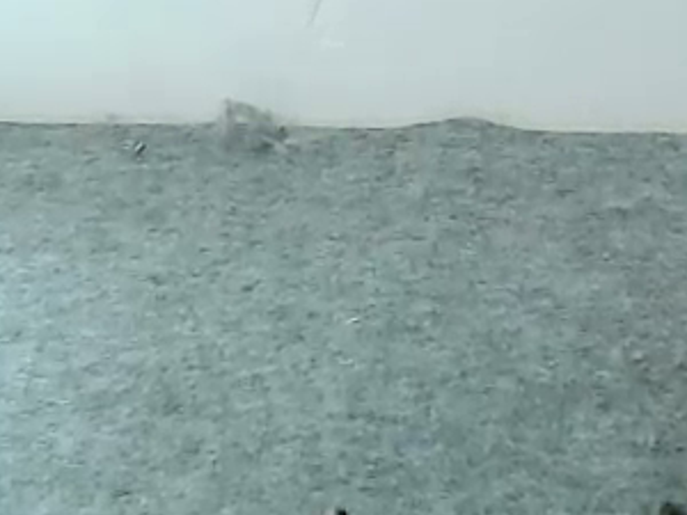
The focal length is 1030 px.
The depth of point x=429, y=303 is 44.7 centimetres.
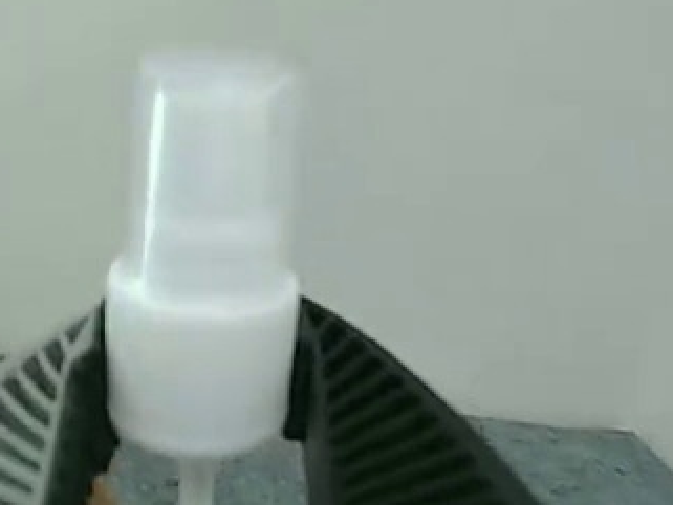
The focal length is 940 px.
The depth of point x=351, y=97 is 60.8 centimetres.
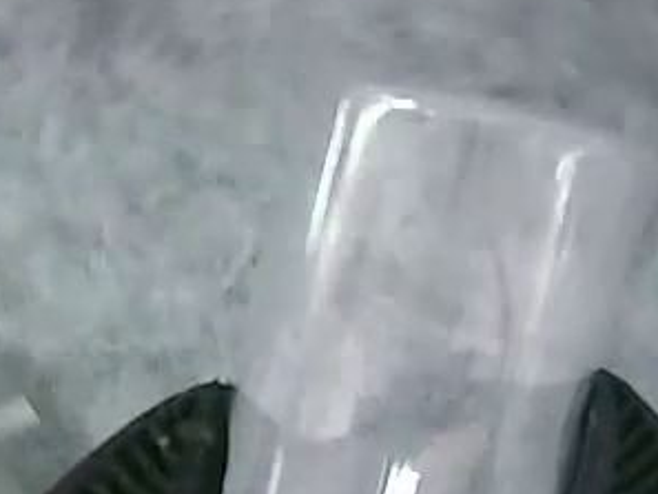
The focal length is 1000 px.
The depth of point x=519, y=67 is 17.7 centimetres.
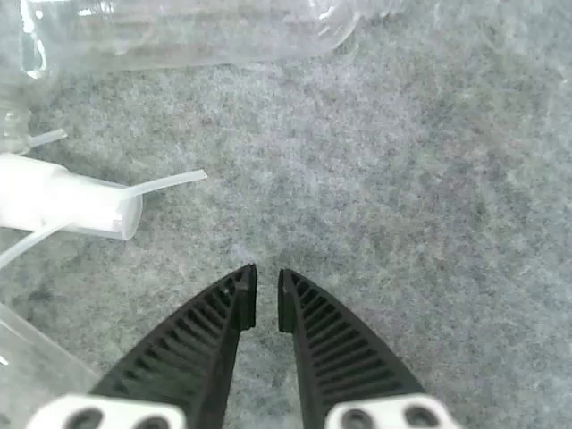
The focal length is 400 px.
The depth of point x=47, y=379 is 13.4 centimetres.
